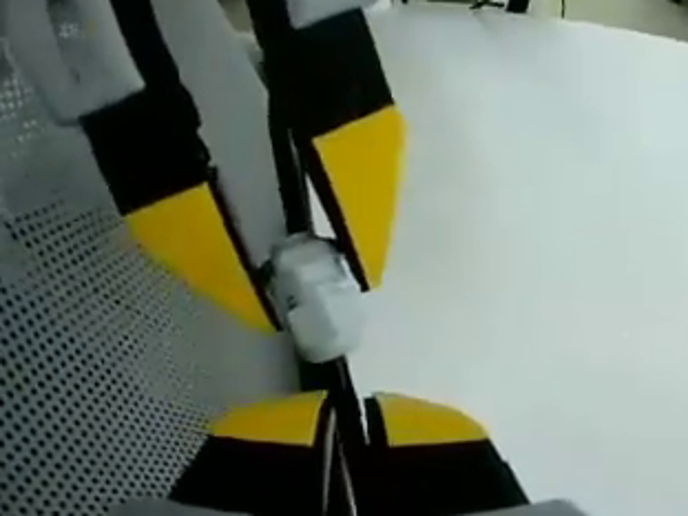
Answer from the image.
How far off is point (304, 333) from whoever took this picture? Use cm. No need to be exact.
11 centimeters or so.
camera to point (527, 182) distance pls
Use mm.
364 millimeters from the camera.
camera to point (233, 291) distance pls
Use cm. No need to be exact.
Somewhere near 10 centimeters.
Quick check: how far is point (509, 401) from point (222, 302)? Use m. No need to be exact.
That's roughly 0.23 meters.
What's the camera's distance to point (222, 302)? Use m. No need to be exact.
I'd say 0.10 meters.
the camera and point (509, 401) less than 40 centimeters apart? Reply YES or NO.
YES
